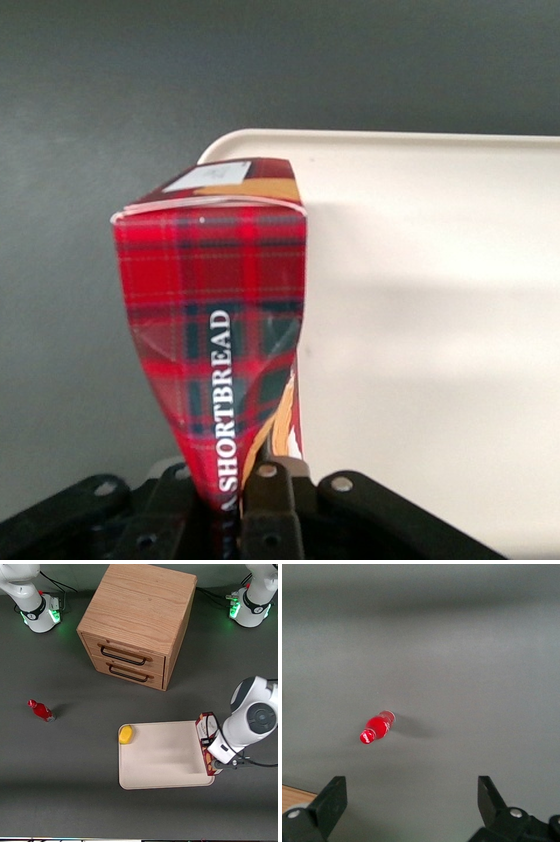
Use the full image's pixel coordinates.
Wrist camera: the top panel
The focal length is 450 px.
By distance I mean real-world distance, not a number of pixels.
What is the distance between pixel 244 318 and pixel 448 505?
267 millimetres

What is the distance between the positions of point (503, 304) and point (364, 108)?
14.6 cm

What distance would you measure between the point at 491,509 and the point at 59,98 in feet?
1.21

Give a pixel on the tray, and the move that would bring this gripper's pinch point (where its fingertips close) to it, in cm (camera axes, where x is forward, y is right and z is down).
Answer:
(472, 325), offset (11.9, 13.6, -2.6)

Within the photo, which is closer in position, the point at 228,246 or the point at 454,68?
the point at 228,246

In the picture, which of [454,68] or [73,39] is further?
[454,68]

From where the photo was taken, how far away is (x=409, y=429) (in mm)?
283

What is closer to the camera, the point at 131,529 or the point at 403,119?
the point at 131,529

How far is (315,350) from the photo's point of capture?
268mm

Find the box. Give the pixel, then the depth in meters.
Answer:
(216, 315), 0.095 meters

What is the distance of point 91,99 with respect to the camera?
0.831 ft

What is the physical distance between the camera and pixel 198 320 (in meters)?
0.10

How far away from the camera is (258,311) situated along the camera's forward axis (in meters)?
0.10

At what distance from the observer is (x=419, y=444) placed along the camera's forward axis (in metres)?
0.29

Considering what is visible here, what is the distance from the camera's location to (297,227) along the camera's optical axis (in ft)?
0.31

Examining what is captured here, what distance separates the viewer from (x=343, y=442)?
276 millimetres

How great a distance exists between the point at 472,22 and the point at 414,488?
11.20 inches

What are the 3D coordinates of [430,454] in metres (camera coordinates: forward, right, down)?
(0.288, 0.096, 0.111)

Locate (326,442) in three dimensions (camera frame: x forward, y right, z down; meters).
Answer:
(0.274, 0.028, 0.099)
